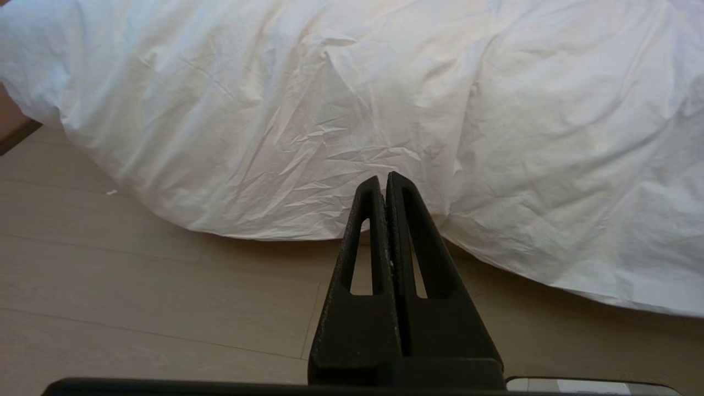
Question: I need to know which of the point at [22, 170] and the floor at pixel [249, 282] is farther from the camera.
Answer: point at [22, 170]

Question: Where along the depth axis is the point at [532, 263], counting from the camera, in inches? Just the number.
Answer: 23.9

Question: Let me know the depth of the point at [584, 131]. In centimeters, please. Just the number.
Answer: 48.6

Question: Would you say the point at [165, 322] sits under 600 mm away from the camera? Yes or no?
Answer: No.

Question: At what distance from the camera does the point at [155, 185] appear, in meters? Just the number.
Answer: 0.667

